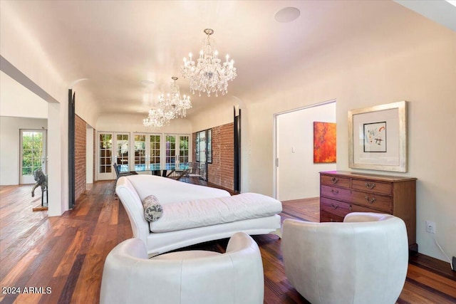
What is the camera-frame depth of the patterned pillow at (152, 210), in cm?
224.4
